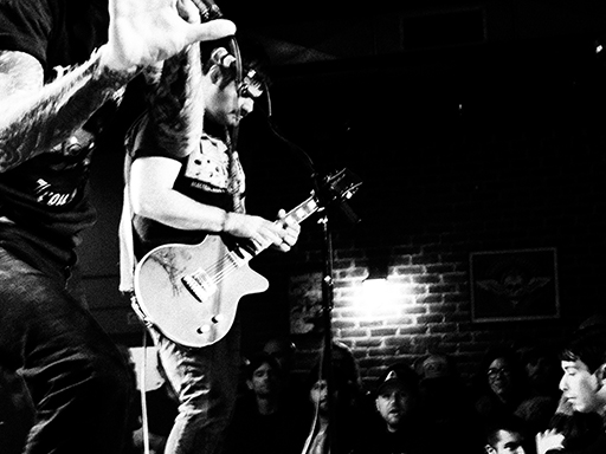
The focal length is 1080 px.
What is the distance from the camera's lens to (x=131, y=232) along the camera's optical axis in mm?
3942

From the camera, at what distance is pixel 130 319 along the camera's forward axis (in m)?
8.24

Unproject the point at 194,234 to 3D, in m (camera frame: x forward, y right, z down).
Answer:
(3.93, -0.38, 0.03)

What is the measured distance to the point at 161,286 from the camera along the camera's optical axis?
12.6 ft

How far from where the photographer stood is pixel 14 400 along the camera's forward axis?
6.86 m

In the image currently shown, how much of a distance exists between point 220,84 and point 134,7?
76.9 inches

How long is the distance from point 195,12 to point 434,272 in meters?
6.52

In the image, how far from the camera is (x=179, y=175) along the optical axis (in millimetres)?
3882

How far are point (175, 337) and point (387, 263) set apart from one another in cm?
540

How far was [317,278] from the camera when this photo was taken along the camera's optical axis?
9052 millimetres

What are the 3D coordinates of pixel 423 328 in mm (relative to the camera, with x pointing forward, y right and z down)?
(8804, 987, 834)

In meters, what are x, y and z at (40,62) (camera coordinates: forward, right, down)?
(1.98, -0.45, -0.29)

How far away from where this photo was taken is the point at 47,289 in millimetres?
1978

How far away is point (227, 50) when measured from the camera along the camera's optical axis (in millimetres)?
3656

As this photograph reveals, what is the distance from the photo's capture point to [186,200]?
12.4 ft
